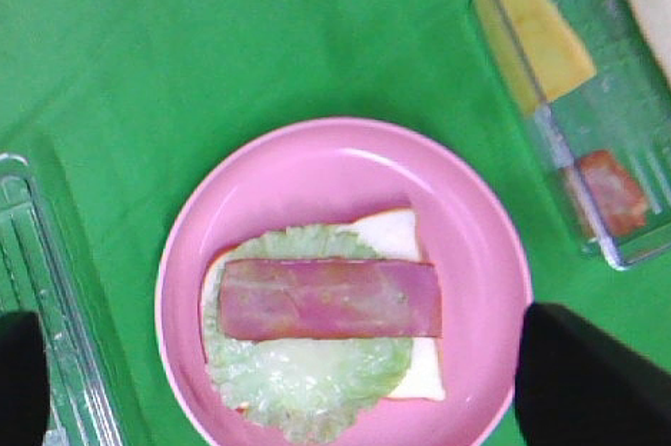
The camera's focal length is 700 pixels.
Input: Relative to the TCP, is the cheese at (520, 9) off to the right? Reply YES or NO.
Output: YES
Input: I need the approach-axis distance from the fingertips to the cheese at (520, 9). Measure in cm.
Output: 29
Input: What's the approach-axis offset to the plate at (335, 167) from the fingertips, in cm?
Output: 30
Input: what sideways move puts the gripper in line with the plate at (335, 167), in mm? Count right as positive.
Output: 37
